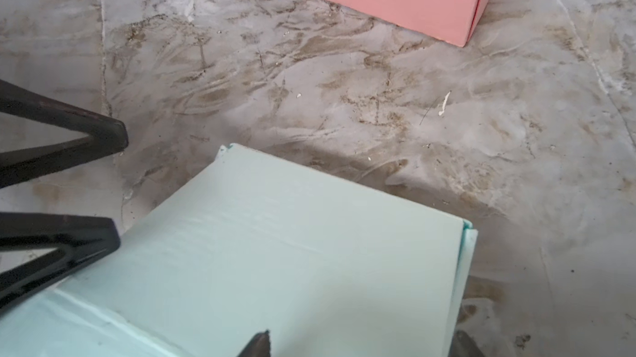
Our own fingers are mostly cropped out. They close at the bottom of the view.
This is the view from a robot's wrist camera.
the box at pixel (284, 273) left-right relation to gripper: left
the box at pixel (284, 273) depth: 12.3 centimeters
